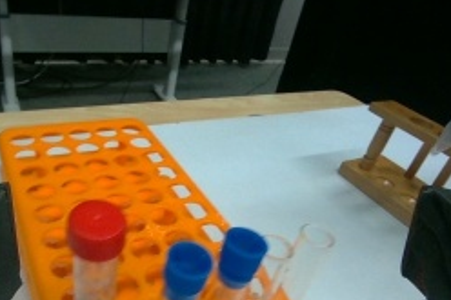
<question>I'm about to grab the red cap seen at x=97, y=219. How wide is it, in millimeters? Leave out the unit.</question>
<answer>19</answer>
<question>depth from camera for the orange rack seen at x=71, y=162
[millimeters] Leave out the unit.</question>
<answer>288</answer>
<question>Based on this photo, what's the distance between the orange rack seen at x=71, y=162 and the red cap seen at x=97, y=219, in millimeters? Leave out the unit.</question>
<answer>162</answer>
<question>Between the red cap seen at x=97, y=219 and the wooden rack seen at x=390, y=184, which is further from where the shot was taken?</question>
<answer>wooden rack</answer>
